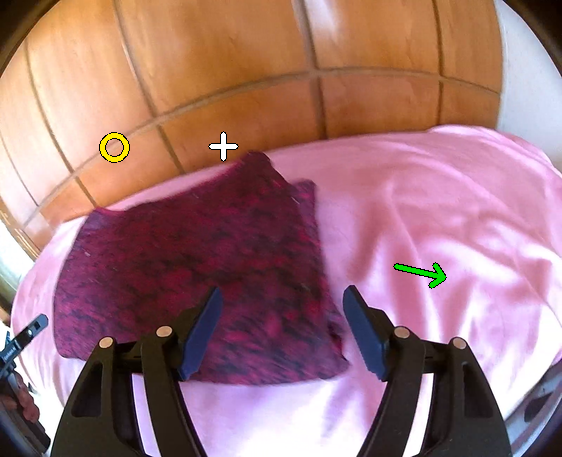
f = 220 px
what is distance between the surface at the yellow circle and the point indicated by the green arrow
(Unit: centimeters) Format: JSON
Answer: {"value_cm": 72.4}
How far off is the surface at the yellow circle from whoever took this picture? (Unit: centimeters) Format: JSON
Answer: {"value_cm": 41.1}
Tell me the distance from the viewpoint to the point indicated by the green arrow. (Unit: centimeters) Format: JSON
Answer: {"value_cm": 20.6}
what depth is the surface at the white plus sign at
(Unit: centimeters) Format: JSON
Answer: {"value_cm": 49.9}
